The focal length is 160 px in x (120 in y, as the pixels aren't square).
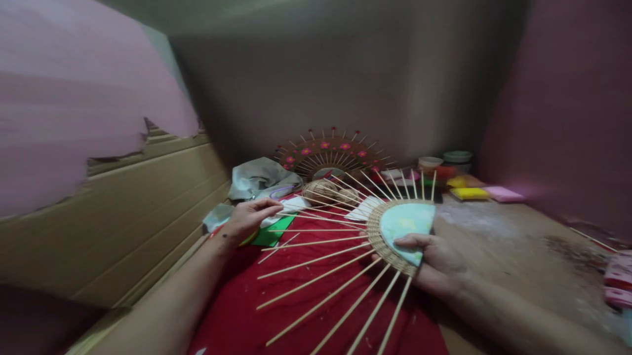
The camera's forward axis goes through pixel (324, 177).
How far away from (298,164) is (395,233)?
40.7 centimetres

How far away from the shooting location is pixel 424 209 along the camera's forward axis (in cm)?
27.0

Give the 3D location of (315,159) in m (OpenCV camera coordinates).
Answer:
(-0.030, -0.081, 0.529)

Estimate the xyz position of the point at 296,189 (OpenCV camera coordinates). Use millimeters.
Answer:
(-89, 52, 491)

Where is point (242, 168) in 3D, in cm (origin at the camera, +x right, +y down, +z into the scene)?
(-25.0, -3.6, 48.1)

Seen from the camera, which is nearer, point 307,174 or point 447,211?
point 447,211

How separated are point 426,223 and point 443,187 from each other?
24.2 centimetres

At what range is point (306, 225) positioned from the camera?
35.8cm

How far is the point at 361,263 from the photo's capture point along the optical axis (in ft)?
0.810

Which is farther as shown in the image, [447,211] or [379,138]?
[379,138]

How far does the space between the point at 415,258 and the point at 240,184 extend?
45.8 centimetres

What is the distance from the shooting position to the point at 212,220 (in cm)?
37.2

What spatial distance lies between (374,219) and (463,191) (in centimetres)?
27.9

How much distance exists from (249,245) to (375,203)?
1.043ft

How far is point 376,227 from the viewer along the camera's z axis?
9.86 inches

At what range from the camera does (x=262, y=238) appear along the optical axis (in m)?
0.335

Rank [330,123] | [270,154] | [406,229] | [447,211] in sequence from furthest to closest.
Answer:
[270,154] → [330,123] → [447,211] → [406,229]

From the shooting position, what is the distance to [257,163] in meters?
0.511

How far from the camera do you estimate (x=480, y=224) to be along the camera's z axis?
29.3 cm

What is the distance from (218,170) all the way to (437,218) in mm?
571

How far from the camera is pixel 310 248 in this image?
0.299 metres

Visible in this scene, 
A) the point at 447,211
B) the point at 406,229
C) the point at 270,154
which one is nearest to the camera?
the point at 406,229

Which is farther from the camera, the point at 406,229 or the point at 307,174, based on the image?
the point at 307,174
